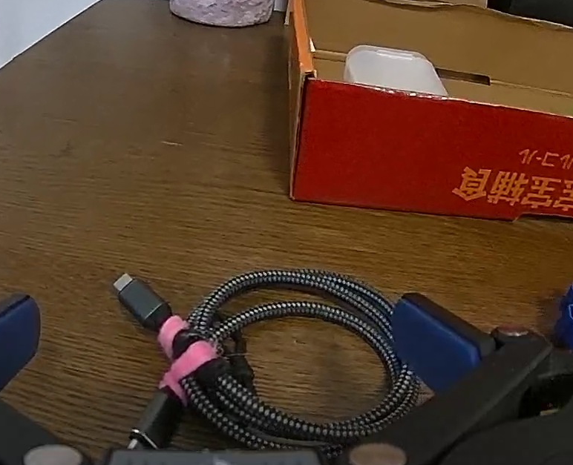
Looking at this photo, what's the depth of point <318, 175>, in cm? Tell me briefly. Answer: It's 27.8 cm away.
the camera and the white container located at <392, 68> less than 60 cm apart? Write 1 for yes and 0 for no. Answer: 1
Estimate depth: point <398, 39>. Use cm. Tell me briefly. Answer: Depth: 45.4 cm.
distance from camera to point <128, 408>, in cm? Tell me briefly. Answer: Its depth is about 18.0 cm.
